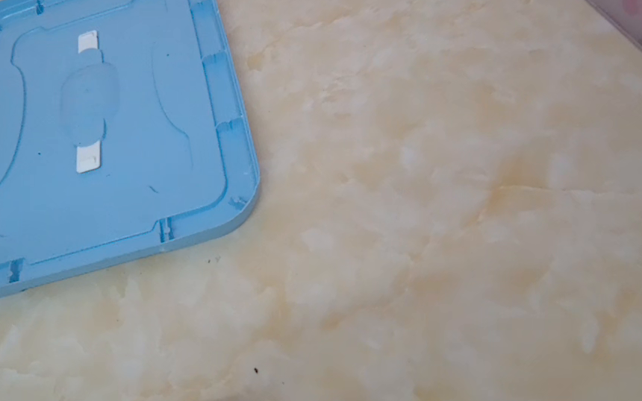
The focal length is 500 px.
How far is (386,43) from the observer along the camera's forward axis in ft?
1.347

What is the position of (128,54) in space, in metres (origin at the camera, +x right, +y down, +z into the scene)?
(-0.170, -0.120, 0.417)

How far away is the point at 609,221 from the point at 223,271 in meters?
0.215

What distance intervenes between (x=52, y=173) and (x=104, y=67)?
0.358 ft

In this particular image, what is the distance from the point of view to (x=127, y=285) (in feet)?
0.983

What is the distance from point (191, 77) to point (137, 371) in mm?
222

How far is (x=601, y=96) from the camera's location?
14.49 inches

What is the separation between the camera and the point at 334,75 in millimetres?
394

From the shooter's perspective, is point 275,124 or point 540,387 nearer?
point 540,387

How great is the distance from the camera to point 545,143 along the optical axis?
1.145ft

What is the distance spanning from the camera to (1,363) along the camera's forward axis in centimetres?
27.2

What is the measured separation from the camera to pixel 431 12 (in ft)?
1.399

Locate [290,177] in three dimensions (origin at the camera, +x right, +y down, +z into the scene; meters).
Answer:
(-0.023, -0.014, 0.342)

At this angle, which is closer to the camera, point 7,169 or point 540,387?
point 540,387

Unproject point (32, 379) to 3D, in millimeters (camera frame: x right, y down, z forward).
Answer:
(-170, 100, 266)

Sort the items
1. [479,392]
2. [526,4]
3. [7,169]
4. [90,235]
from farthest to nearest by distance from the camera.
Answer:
[526,4], [7,169], [90,235], [479,392]

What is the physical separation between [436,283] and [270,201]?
0.109 meters

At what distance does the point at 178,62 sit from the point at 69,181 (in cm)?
13.1

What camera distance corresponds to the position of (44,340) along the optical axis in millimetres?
280

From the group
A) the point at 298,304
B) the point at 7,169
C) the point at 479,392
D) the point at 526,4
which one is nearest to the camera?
the point at 479,392

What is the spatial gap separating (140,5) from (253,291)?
306 mm

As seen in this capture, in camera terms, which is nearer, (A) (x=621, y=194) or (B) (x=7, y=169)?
(A) (x=621, y=194)

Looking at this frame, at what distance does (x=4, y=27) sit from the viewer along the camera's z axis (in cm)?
45.6
